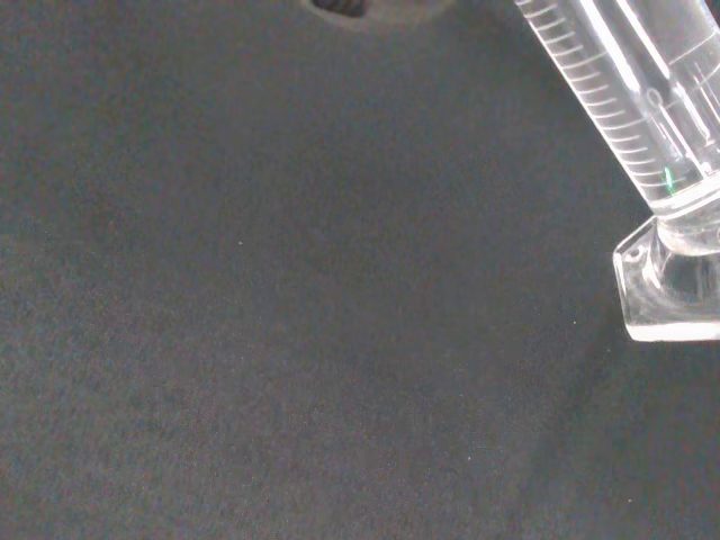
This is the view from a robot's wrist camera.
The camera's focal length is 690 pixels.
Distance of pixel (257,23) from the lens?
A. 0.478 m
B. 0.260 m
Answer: B.
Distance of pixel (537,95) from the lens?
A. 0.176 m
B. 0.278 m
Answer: B.
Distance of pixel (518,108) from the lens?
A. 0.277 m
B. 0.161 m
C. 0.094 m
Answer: A.
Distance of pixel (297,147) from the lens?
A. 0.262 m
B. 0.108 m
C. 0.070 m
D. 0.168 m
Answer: A.
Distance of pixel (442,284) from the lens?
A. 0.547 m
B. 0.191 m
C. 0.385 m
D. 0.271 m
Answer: D.
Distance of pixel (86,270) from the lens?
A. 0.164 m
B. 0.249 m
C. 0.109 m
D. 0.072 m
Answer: B.
